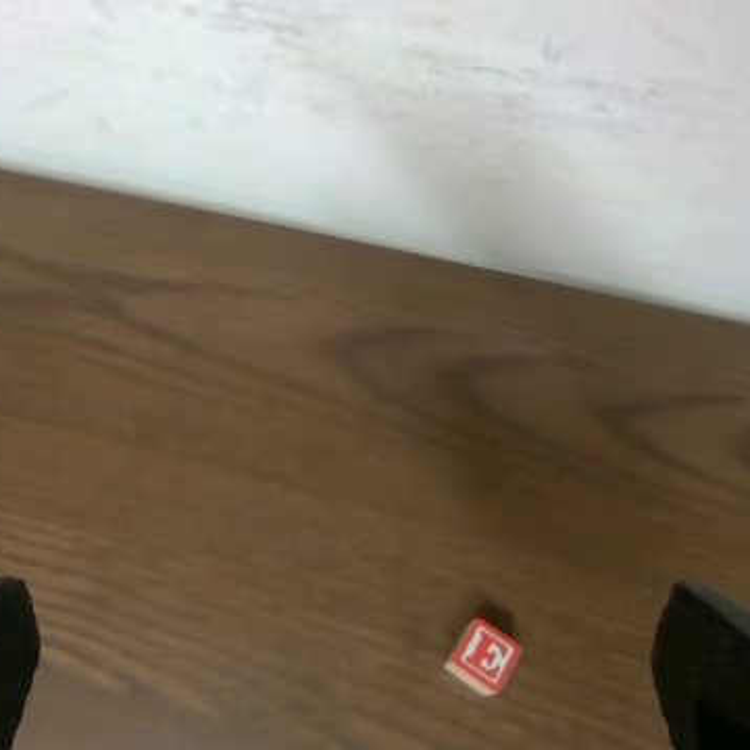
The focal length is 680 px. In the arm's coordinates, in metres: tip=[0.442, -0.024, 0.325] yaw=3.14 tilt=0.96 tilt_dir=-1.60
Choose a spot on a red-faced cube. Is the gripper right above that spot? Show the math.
Red-faced cube: pixel (486, 655)
Spot straight below the gripper: (317, 713)
Error right in the picture ≈ 0.094 m
Error up in the picture ≈ 0.028 m
Picture right, in the arm's axes = (cos(yaw), sin(yaw)) = (cos(3.14), sin(3.14)) = (-1.000, 0.002)
Picture up, in the arm's axes = (-sin(yaw), cos(yaw)) = (-0.002, -1.000)
Move = error right × picture right + error up × picture up = 0.094 × (-1.000, 0.002) + 0.028 × (-0.002, -1.000) = (-0.094, -0.028) m
Goal = tip + move = (0.442, -0.024) + (-0.094, -0.028) = (0.348, -0.052) m
Distance to move = √((-0.094)² + (-0.028)²) = 0.098 m
Lined up (within 0.02 m)? 0.098 ≥ 0.02, so no
